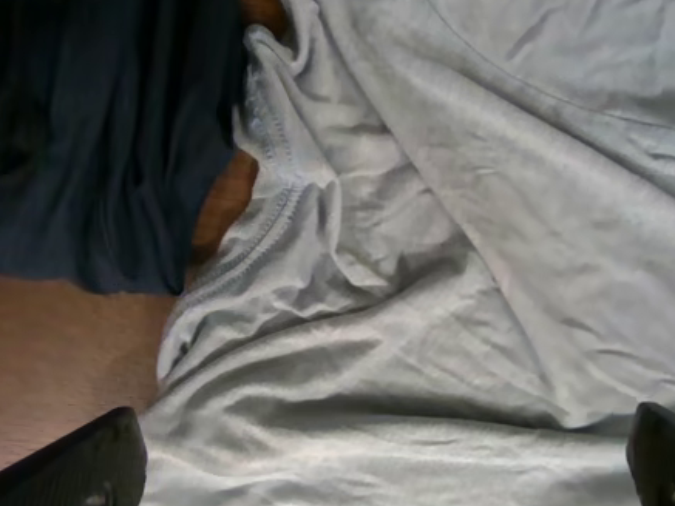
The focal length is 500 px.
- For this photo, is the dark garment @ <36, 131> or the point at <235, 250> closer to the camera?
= dark garment @ <36, 131>
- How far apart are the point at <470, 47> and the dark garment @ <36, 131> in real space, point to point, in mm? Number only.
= 172
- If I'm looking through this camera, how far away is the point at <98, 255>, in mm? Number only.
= 211
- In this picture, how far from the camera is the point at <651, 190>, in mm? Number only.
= 219
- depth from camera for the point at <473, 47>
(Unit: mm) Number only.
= 213
